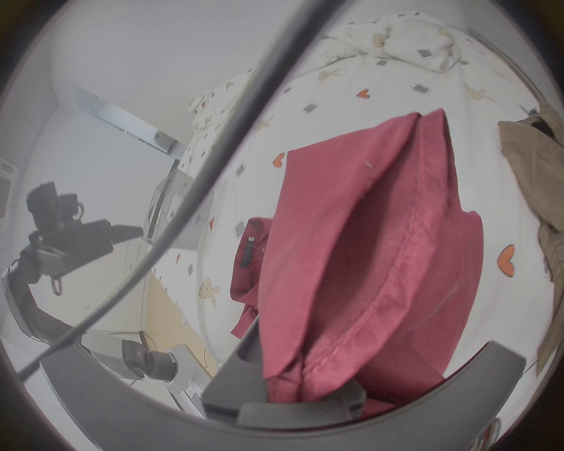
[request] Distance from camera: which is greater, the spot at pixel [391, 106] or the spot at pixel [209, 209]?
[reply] The spot at pixel [209, 209]
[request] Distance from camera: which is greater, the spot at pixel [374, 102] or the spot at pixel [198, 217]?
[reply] The spot at pixel [198, 217]
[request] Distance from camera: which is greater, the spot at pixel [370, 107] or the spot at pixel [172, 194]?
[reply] The spot at pixel [172, 194]
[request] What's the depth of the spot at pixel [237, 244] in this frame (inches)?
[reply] Approx. 12 inches
